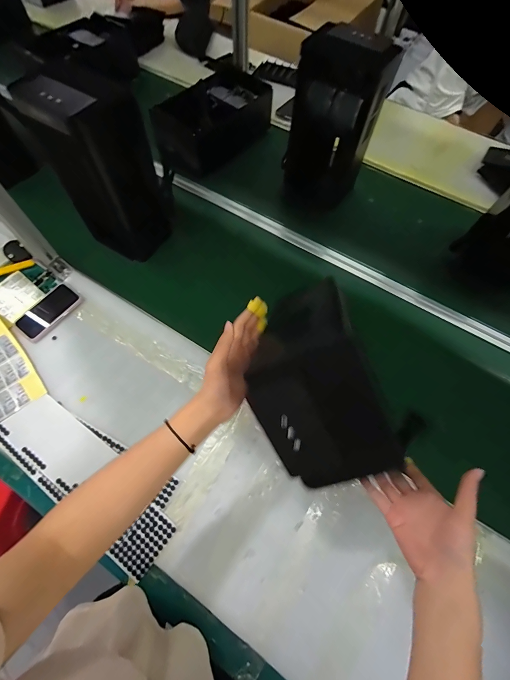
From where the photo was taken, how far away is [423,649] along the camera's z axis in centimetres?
28.7

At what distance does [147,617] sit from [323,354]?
1.509 feet

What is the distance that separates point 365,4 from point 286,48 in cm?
46.5

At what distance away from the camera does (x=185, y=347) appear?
0.688 metres

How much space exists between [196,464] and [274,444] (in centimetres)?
29.9

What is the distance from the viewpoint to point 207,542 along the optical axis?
1.825 ft

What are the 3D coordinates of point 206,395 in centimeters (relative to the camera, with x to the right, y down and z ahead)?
(-6.0, 6.9, 37.2)

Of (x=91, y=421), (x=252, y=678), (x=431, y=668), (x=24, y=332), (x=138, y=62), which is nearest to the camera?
(x=431, y=668)

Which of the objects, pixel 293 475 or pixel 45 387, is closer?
pixel 293 475

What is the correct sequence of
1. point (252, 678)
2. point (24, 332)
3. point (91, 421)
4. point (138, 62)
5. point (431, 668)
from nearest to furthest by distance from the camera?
point (431, 668) < point (252, 678) < point (91, 421) < point (24, 332) < point (138, 62)

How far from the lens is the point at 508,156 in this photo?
40.38 inches

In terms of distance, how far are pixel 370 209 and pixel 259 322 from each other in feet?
2.337

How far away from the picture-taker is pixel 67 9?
4.671 feet

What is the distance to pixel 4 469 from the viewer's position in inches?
23.80

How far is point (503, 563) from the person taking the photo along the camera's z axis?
65.2cm

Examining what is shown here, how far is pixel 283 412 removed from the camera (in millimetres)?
361

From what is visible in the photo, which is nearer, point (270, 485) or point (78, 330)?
point (270, 485)

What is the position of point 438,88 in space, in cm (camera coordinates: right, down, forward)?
(68.8, -94.4, 113.5)

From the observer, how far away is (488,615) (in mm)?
623

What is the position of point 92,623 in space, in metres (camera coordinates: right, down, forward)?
(-0.231, 0.403, 0.431)

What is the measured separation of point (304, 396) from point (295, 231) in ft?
2.583

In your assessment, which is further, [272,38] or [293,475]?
[272,38]

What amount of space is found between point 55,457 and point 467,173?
1.412m
